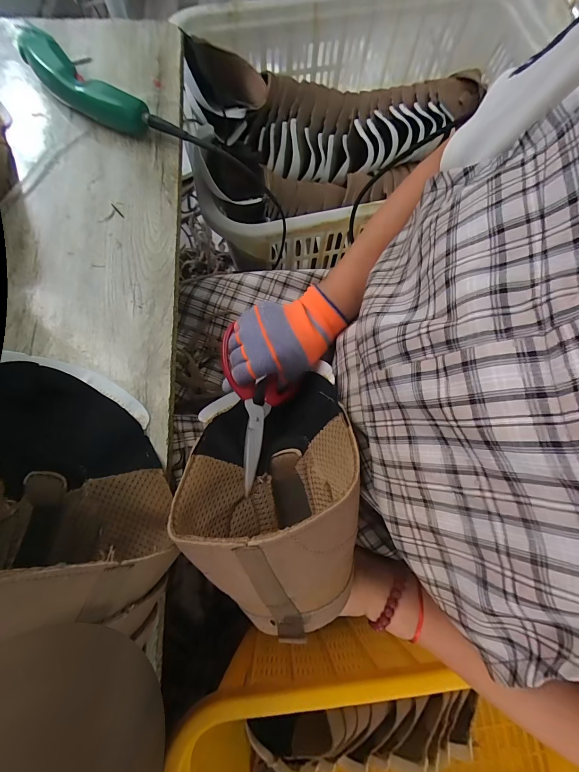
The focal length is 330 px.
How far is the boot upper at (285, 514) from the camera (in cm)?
29.0
